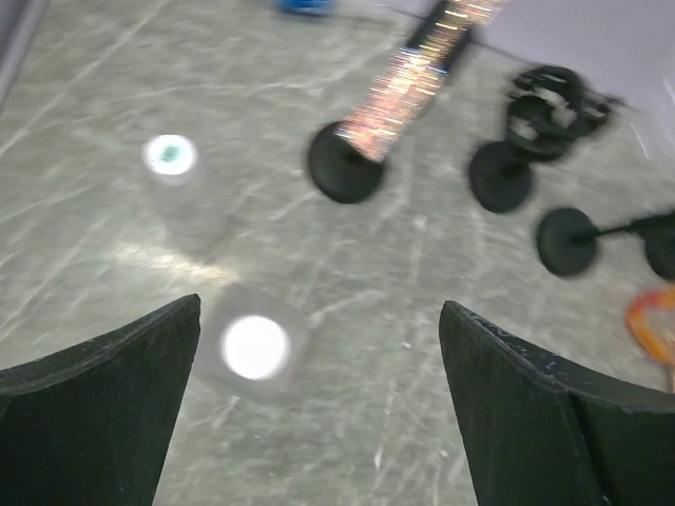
Between pixel (561, 246) and pixel (234, 384), the one that lies farther from the camera is pixel (561, 246).
In the depth comparison of pixel (140, 226) and pixel (127, 414), the closer one is pixel (127, 414).
From the camera's viewpoint, the farther of pixel (542, 334) and pixel (77, 168) is pixel (542, 334).
The distance between the lens and pixel (36, 294) is 42.6 centimetres.
The segment joining pixel (36, 294) and pixel (542, 334) has a length of 62.6 centimetres.
Pixel (140, 226) and pixel (561, 246) are 56.0 centimetres apart.
